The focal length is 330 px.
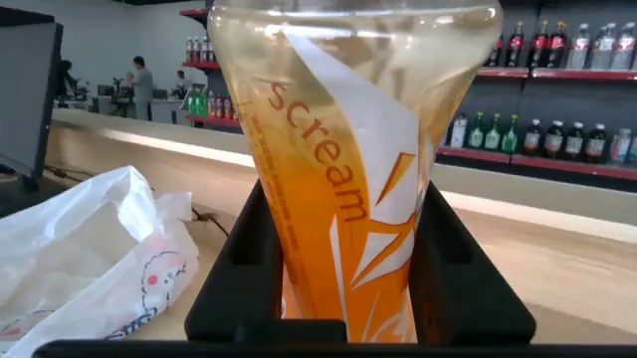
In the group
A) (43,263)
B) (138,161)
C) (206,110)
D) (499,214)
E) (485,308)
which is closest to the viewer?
(485,308)

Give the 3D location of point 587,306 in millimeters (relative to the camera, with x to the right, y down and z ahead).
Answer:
(356, 166, 421)

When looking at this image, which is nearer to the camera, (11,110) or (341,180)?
(341,180)

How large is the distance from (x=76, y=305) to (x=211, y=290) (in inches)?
14.54

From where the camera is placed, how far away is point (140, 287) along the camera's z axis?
0.380 m

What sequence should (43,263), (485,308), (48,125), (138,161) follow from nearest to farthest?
(485,308) → (43,263) → (48,125) → (138,161)

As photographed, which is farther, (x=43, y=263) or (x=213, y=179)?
(x=213, y=179)

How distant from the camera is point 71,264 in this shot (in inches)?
17.89

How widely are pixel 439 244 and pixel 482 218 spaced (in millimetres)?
415

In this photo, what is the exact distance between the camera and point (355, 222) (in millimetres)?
75

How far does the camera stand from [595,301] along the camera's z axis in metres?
0.415

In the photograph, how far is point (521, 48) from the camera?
5.098ft

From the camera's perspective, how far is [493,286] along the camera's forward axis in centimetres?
7.1

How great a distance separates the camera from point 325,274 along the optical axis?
84 mm

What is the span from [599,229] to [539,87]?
1.557 meters

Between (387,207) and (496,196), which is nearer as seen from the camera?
(387,207)

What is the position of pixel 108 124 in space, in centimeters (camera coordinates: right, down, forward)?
(-50.1, -13.5, 77.0)

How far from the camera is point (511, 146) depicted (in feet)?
5.064

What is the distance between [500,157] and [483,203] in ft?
4.522

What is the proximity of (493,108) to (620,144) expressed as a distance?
54.6 cm

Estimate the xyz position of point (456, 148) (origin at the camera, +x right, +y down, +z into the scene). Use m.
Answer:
(0.723, -0.167, 1.669)

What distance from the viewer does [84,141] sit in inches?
34.79

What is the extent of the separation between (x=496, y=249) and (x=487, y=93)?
58.54 inches
